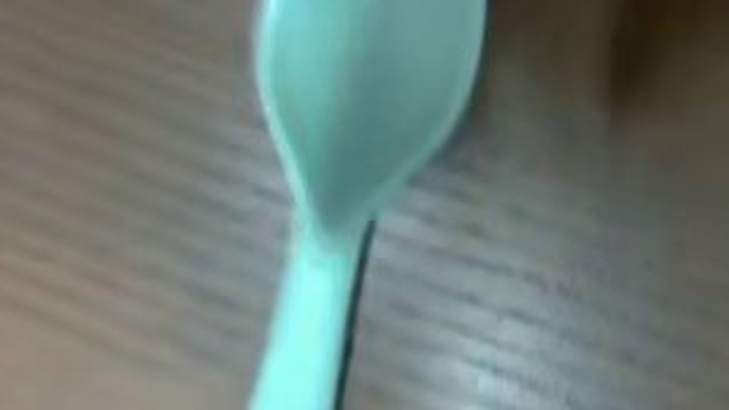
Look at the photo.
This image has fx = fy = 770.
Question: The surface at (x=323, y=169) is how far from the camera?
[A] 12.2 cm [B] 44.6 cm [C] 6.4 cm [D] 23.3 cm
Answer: A

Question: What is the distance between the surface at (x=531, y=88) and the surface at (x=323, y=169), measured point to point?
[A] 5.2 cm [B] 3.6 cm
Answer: B

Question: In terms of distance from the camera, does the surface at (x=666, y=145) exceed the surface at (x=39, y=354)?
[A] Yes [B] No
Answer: B

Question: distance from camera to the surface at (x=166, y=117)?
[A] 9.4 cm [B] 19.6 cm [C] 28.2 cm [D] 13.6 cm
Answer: D

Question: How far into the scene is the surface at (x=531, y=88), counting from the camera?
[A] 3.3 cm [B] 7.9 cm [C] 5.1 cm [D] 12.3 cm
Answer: D

